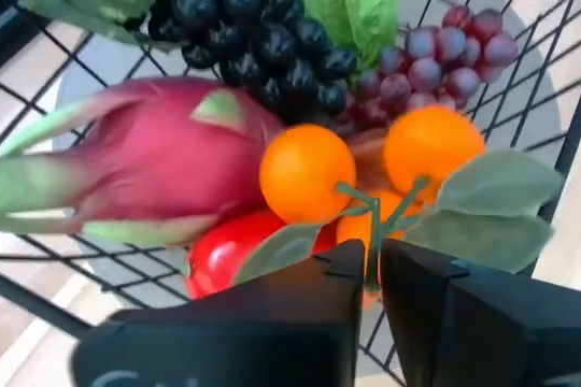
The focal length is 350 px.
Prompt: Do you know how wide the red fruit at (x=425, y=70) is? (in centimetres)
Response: 1.7 cm

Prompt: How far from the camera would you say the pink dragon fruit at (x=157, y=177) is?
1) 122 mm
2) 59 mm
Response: 1) 122 mm

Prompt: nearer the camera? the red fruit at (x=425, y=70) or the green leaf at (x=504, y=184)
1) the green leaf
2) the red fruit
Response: 1) the green leaf

